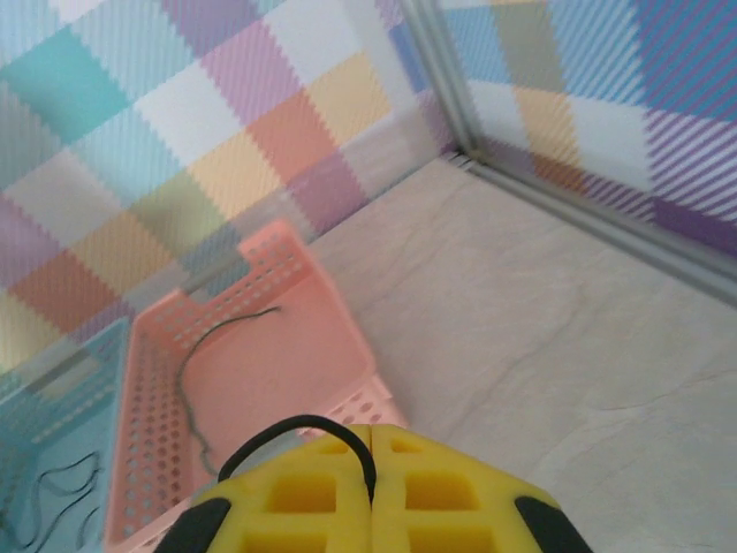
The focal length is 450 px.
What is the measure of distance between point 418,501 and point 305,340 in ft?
1.32

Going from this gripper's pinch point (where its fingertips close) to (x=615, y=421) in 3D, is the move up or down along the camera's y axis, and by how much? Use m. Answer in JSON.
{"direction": "down", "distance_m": 0.053}

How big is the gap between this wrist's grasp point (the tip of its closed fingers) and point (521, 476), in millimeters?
227

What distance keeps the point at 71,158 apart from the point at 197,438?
1.123 feet

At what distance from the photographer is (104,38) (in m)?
0.47

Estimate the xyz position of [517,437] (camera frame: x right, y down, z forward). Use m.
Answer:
(0.102, 0.105, 0.298)

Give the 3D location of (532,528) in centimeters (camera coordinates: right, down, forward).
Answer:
(2.1, 3.2, 5.7)

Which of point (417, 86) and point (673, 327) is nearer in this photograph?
point (673, 327)

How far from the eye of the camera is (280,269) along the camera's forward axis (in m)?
0.54

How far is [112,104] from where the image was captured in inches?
19.51

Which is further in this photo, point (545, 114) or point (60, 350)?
point (60, 350)

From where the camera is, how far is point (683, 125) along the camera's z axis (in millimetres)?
340

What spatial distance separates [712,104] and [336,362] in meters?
0.35

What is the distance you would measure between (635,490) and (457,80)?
50.7 centimetres

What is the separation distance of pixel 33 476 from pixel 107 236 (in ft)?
0.95

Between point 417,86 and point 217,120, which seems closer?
point 217,120

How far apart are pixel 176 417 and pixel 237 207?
27.6 cm

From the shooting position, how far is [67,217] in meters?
0.53

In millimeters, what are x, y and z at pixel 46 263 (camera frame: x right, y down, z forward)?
(-384, -18, 544)

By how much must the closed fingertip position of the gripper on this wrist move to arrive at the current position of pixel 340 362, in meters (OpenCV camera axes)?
(-0.023, 0.043, 0.327)

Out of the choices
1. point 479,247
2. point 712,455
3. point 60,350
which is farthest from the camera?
point 60,350

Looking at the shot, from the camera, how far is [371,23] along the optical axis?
552 mm

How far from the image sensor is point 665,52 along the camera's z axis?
318mm

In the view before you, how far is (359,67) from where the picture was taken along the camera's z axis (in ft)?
1.87

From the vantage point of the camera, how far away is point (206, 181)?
0.57 metres

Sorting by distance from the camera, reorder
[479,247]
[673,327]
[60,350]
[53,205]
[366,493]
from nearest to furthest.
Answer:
[366,493] < [673,327] < [479,247] < [53,205] < [60,350]

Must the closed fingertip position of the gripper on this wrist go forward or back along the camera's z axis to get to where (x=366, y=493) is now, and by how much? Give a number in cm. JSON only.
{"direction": "back", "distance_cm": 2.7}
